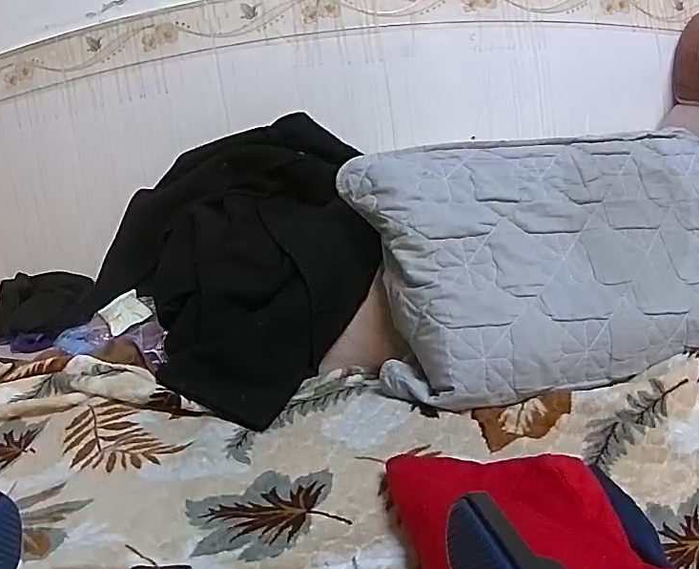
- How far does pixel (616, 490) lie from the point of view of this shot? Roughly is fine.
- 46 cm or so.
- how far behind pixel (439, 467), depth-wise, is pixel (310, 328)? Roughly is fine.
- The gap is 24 cm.
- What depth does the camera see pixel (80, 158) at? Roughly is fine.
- Its depth is about 103 cm.
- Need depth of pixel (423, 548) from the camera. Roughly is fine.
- Estimated at 42 cm.
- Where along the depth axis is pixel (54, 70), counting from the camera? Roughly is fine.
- Pixel (54, 70) sits about 97 cm away.
